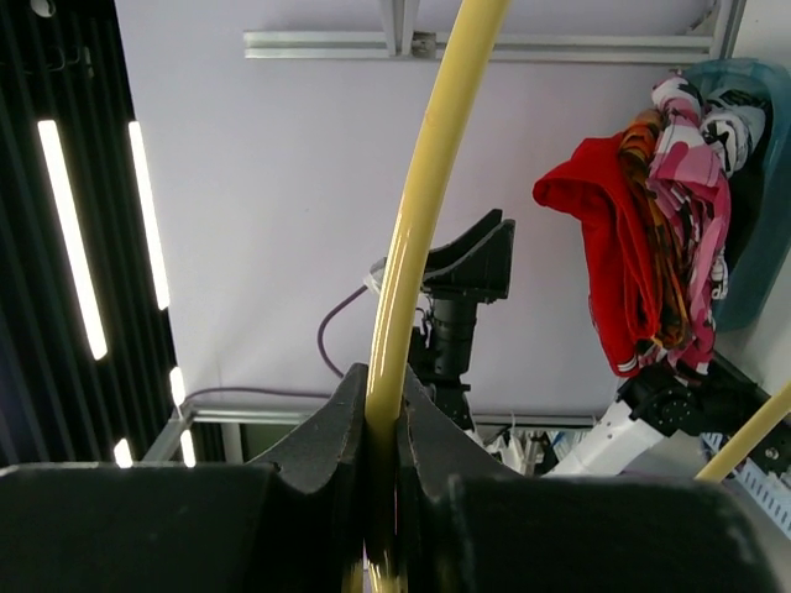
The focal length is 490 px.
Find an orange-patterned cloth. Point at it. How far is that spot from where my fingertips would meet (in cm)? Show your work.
Where the fingertips would meet: at (383, 366), depth ≈ 14.9 cm
Orange-patterned cloth: at (638, 142), depth ≈ 53.0 cm
Ahead = object depth - fingertip depth = 53.0 - 14.9 = 38.1 cm
Right of the fingertips ≈ 27.2 cm
Down from the fingertips ≈ -19.5 cm
Distance = √(ahead² + right² + down²) = √(38.1² + 27.2² + (-19.5)²) = 50.7 cm
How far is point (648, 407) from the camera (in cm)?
62.5
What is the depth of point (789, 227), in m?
0.565
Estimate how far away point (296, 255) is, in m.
0.892
